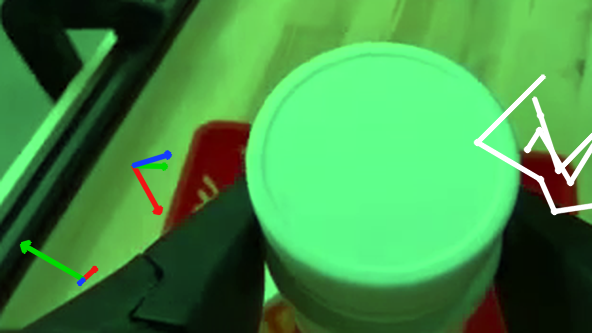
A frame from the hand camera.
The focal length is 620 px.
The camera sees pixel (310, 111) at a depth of 82 millimetres.
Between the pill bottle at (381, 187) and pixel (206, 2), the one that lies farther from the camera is pixel (206, 2).
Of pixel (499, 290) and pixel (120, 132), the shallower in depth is pixel (499, 290).
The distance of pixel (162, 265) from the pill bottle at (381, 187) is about 28 millimetres.
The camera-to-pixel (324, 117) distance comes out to 82 millimetres.
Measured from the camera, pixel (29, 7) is 340 millimetres away.
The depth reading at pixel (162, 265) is 74 millimetres.
